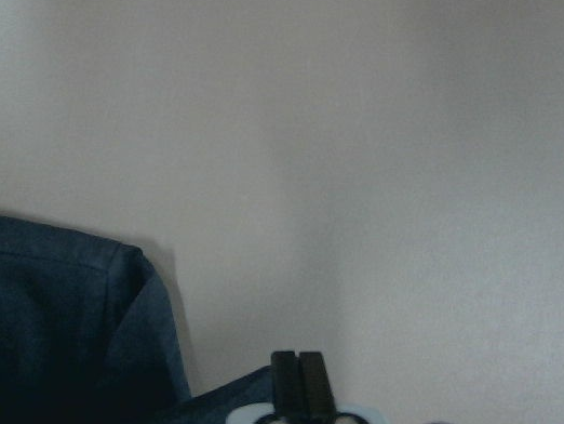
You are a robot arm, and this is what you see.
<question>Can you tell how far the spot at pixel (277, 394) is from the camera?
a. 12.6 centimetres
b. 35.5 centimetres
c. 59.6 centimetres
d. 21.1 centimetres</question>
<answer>a.</answer>
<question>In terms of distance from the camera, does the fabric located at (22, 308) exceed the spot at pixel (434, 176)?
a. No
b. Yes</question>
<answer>a.</answer>
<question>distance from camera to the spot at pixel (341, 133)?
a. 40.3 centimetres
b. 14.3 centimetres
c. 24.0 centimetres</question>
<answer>c.</answer>
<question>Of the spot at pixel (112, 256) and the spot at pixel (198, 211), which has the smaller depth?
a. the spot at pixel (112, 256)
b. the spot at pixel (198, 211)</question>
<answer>a.</answer>
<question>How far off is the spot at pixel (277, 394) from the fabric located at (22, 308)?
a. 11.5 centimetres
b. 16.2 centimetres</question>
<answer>a.</answer>
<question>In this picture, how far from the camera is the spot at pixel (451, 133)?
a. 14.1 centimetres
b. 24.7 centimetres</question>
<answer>b.</answer>
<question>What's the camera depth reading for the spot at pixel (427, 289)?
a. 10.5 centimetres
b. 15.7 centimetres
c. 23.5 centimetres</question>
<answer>c.</answer>
